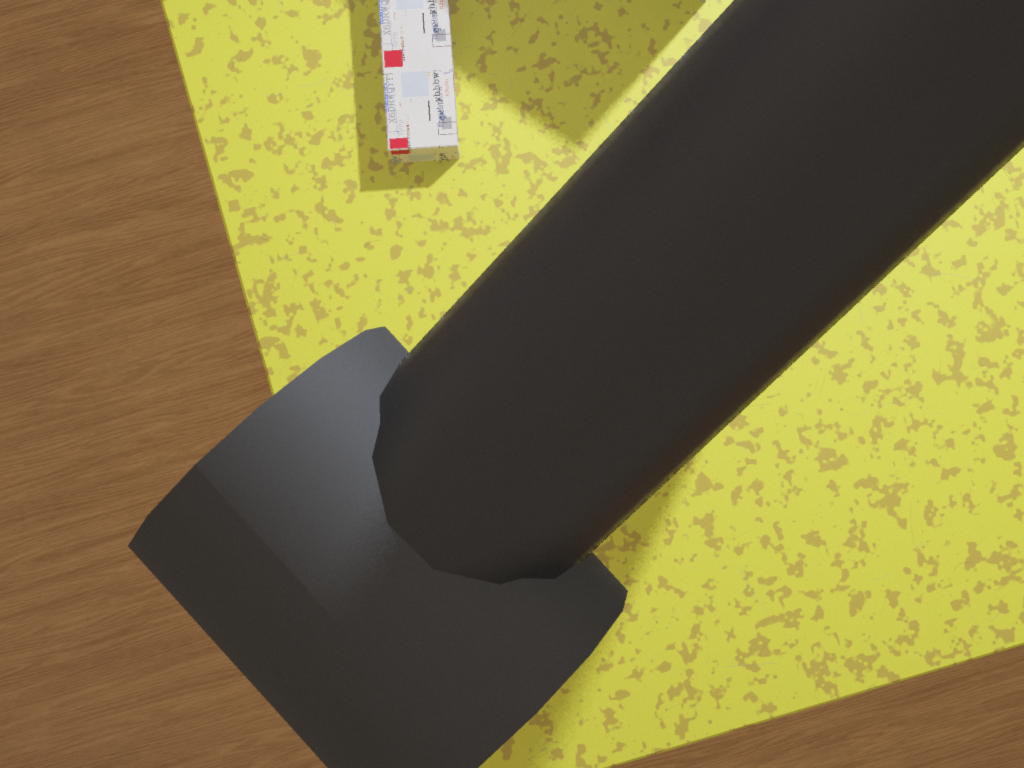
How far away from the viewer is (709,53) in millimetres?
258

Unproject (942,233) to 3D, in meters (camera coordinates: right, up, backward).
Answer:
(0.307, 0.107, -0.911)

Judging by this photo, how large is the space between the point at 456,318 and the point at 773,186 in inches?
3.04

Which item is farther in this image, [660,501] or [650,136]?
[660,501]

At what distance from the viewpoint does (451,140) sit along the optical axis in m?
0.873

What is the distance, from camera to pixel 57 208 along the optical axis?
1.820 metres

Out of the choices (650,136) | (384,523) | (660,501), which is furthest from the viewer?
(660,501)

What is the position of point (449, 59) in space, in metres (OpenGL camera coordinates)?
(-0.043, 0.222, -0.876)

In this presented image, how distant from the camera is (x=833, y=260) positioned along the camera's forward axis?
25.3 cm

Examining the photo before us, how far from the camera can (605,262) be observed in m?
0.260

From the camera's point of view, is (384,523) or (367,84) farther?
(367,84)

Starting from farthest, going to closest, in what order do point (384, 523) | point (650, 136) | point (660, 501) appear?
point (660, 501)
point (384, 523)
point (650, 136)

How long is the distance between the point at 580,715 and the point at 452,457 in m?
0.658

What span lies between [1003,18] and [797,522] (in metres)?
0.698

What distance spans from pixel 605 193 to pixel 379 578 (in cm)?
9.6

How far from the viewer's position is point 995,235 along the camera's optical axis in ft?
2.989

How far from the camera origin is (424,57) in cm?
87.6

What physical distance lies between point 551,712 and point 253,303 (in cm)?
35.6

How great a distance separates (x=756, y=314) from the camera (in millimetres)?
257

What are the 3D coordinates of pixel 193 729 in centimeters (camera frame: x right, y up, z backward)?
(-44.4, -48.2, -178.3)

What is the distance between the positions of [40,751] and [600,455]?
1728 millimetres

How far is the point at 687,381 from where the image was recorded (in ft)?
0.865

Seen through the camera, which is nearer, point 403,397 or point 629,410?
point 629,410
